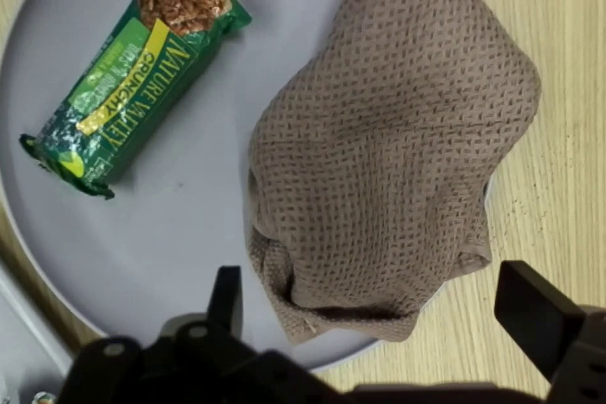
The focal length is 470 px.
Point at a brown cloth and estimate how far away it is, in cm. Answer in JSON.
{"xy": [393, 124], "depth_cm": 21.6}
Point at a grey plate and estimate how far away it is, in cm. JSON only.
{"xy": [128, 254], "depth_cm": 27.2}
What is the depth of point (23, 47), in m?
0.24
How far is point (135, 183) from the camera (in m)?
0.26
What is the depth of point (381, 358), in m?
0.29
